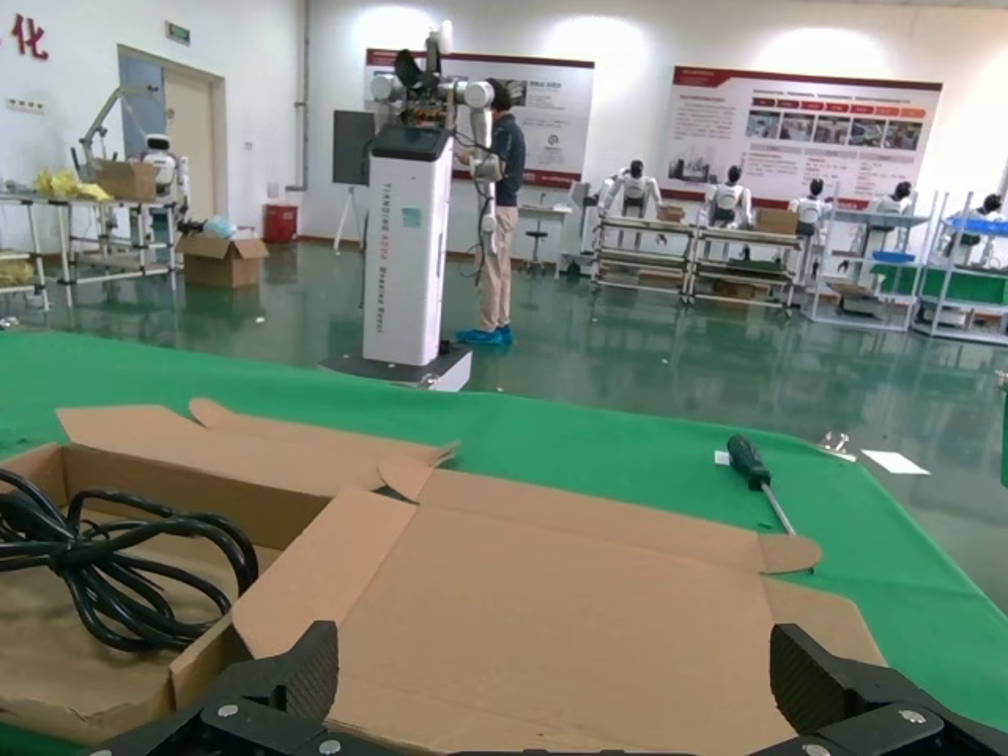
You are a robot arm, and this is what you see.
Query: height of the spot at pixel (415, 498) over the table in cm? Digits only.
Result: 5.5
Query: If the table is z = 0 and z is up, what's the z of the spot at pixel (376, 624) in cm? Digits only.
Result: 4.7
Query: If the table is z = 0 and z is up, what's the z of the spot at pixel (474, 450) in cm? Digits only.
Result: 0.0
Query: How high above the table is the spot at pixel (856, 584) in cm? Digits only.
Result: 0.0
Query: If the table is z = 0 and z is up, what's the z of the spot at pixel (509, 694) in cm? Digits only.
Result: 4.4
